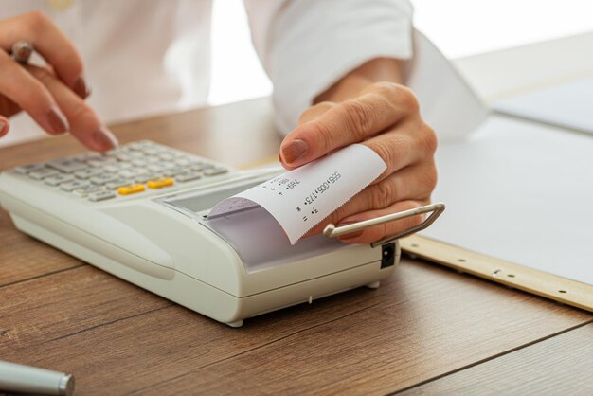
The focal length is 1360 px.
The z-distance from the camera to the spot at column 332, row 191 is 69.6 cm.
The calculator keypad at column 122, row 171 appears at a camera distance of 80.5 cm.
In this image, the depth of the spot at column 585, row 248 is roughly 77.3 cm.
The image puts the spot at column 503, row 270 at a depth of 74.2 cm.
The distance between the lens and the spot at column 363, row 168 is 71.8 cm.
